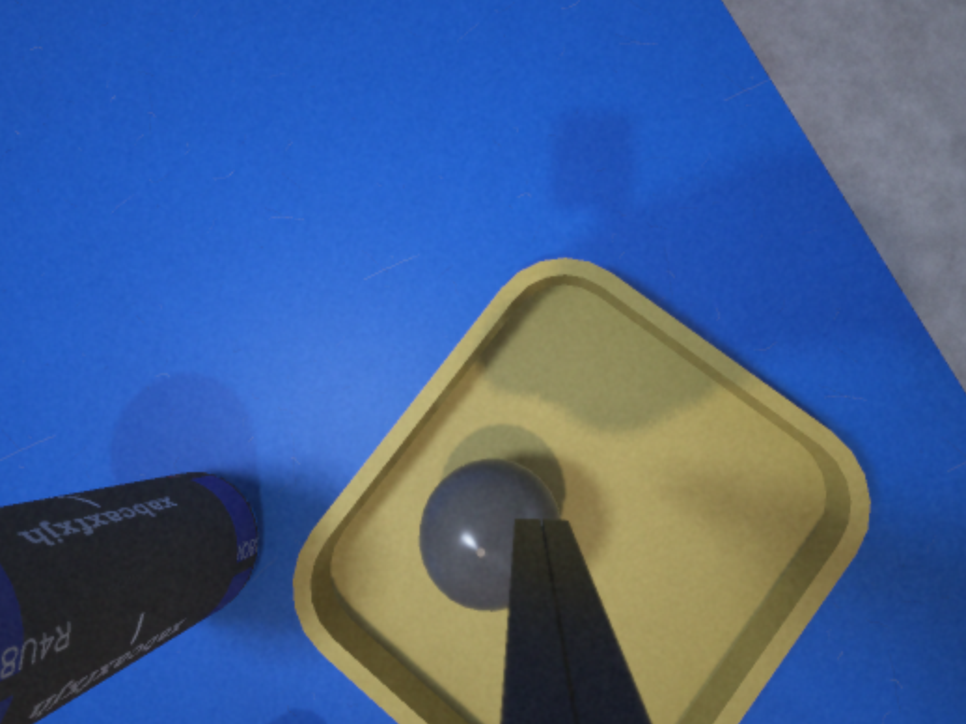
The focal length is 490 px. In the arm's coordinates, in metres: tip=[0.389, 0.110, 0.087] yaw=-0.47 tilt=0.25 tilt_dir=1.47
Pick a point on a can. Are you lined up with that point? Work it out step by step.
Can: pixel (71, 598)
Going straight down, the gripper lands at: (544, 489)
Gap right in the image ≈ -0.134 m
Gap up in the image ≈ -0.027 m
Image right, in the arm's axes = (cos(yaw), sin(yaw)) = (cos(-0.47), sin(-0.47)) = (0.892, -0.453)
Image up, in the arm's axes = (-sin(yaw), cos(yaw)) = (0.453, 0.892)
Move = gap right × image right + gap up × image up = -0.134 × (0.892, -0.453) + (-0.027) × (0.453, 0.892) = (-0.132, 0.037) m
Target = tip + move = (0.389, 0.110) + (-0.132, 0.037) = (0.257, 0.147) m
Length of the move = √((-0.132)² + 0.037²) = 0.137 m
Lined up (within 0.02 m)? 0.137 ≥ 0.02, so no
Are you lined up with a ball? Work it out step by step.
Ball: pixel (480, 529)
Going straight down, the gripper lands at: (544, 489)
Gap right in the image ≈ -0.021 m
Gap up in the image ≈ -0.011 m
Image right, in the arm's axes = (cos(yaw), sin(yaw)) = (cos(-0.47), sin(-0.47)) = (0.892, -0.453)
Image up, in the arm's axes = (-sin(yaw), cos(yaw)) = (0.453, 0.892)
Move = gap right × image right + gap up × image up = -0.021 × (0.892, -0.453) + (-0.011) × (0.453, 0.892) = (-0.024, 0.000) m
Target = tip + move = (0.389, 0.110) + (-0.024, 0.000) = (0.365, 0.110) m
Length of the move = √((-0.024)² + 0.000²) = 0.024 m
Lined up (within 0.02 m)? 0.024 ≥ 0.02, so no
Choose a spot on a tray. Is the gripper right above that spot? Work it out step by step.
Tray: pixel (644, 493)
Going straight down, the gripper lands at: (544, 489)
Gap right in the image ≈ 0.044 m
Gap up in the image ≈ -0.006 m
Image right, in the arm's axes = (cos(yaw), sin(yaw)) = (cos(-0.47), sin(-0.47)) = (0.892, -0.453)
Image up, in the arm's axes = (-sin(yaw), cos(yaw)) = (0.453, 0.892)
Move = gap right × image right + gap up × image up = 0.044 × (0.892, -0.453) + (-0.006) × (0.453, 0.892) = (0.037, -0.025) m
Target = tip + move = (0.389, 0.110) + (0.037, -0.025) = (0.426, 0.085) m
Length of the move = √(0.037² + (-0.025)²) = 0.045 m
Lined up (within 0.02 m)? 0.045 ≥ 0.02, so no
